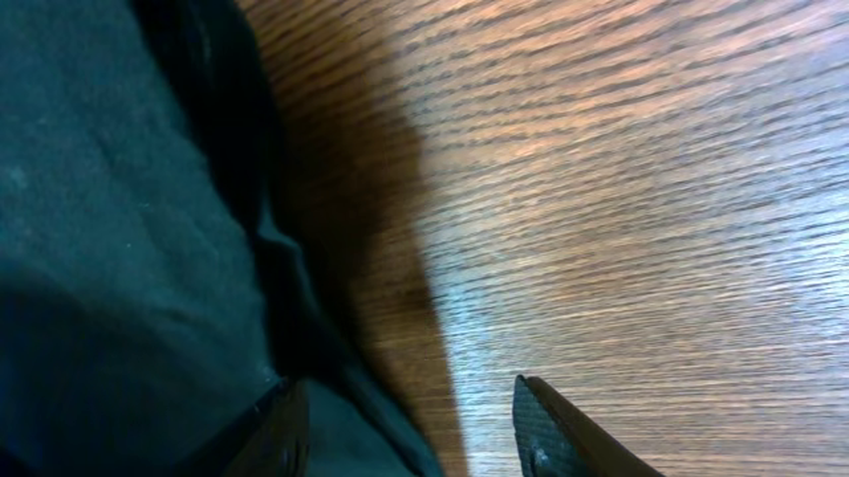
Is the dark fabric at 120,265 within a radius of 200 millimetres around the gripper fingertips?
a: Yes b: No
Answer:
a: Yes
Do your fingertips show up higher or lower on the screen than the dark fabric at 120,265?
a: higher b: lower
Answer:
b: lower
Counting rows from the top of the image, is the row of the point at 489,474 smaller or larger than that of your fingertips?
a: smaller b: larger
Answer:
b: larger
